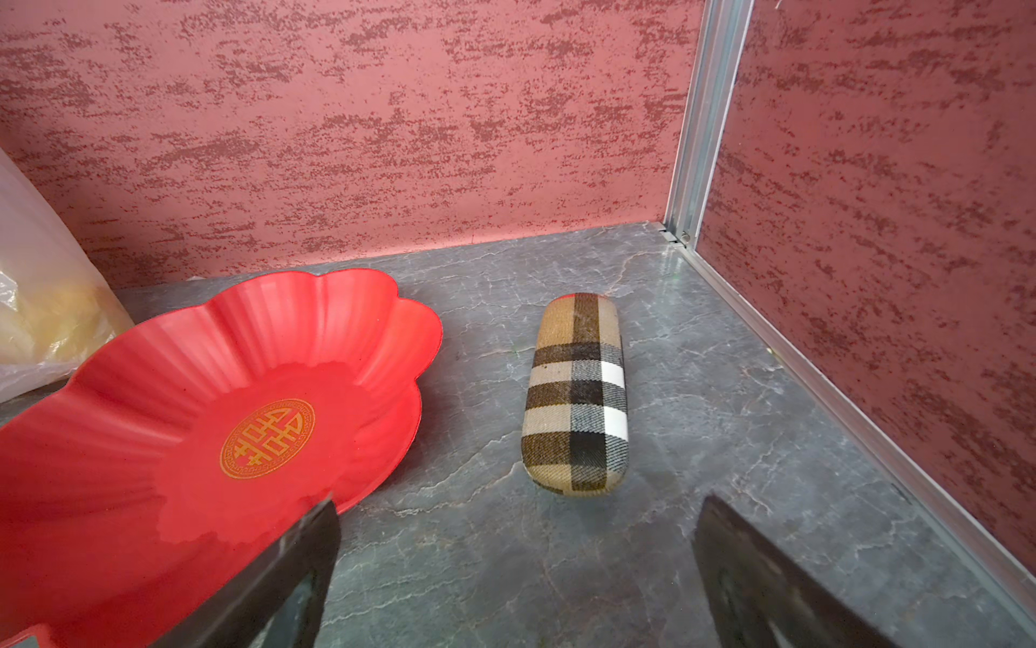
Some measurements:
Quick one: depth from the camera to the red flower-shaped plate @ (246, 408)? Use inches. 11.2 in
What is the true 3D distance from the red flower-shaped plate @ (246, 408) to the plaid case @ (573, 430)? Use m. 0.256 m
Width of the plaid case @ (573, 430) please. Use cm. 5.9 cm
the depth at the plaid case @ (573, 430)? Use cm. 20.2 cm
